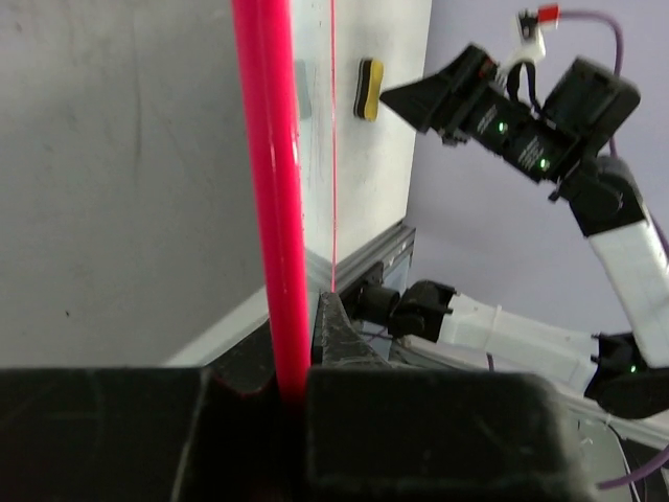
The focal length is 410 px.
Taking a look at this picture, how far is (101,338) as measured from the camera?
263 millimetres

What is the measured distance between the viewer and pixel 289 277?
6.1 centimetres

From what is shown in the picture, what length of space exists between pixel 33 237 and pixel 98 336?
7.8 cm

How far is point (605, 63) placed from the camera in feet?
2.142

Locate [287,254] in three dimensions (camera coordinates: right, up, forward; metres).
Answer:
(-0.006, 0.000, 0.059)

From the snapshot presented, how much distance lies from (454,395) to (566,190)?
45.1cm

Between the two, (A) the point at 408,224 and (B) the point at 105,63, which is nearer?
(B) the point at 105,63

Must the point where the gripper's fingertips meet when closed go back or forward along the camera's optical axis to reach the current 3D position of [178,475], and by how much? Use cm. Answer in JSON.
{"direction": "back", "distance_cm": 11.6}

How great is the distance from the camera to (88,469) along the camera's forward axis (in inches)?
1.17

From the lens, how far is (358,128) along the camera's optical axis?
53.3 cm

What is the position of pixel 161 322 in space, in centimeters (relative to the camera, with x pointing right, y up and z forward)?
(-12.4, -5.1, 30.6)

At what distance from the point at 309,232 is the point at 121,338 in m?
0.250

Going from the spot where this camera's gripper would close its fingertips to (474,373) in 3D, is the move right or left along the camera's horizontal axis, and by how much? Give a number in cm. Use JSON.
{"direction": "right", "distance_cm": 1.8}

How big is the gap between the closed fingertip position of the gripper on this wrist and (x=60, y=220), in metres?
0.163

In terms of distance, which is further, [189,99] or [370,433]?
[189,99]

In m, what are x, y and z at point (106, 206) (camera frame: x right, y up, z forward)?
(-0.133, 0.029, 0.245)

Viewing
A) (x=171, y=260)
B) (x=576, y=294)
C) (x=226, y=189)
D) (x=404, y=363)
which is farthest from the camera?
(x=404, y=363)

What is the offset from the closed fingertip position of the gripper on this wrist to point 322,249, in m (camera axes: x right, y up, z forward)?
(0.000, 0.024, 0.370)

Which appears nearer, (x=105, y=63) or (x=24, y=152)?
(x=24, y=152)

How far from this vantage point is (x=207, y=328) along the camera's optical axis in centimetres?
35.6

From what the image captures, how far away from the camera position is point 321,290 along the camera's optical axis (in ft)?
1.791

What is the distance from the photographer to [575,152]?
16.25 inches

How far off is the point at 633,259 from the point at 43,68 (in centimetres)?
51.6

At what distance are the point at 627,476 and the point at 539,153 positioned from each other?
0.530 meters

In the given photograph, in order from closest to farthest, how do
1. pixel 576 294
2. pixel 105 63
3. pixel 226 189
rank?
pixel 105 63
pixel 226 189
pixel 576 294

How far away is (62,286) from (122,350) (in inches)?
2.72

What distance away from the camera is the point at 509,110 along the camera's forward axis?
423 millimetres
